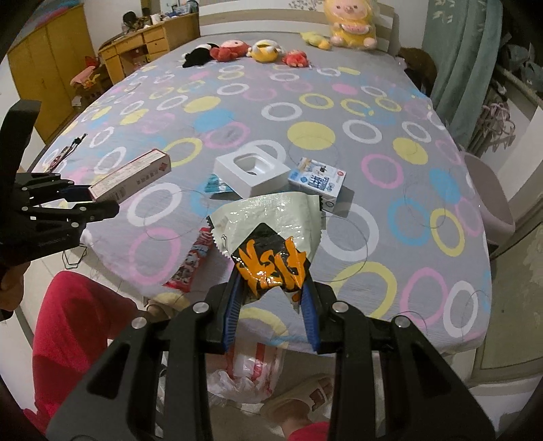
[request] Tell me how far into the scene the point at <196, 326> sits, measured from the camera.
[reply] 66 millimeters
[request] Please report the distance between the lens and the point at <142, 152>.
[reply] 428 millimeters
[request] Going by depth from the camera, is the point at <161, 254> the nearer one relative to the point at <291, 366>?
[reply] yes
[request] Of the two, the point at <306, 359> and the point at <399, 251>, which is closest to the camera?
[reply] the point at <399, 251>
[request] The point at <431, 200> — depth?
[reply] 341 millimeters
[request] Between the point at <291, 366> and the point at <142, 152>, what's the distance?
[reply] 759 millimeters
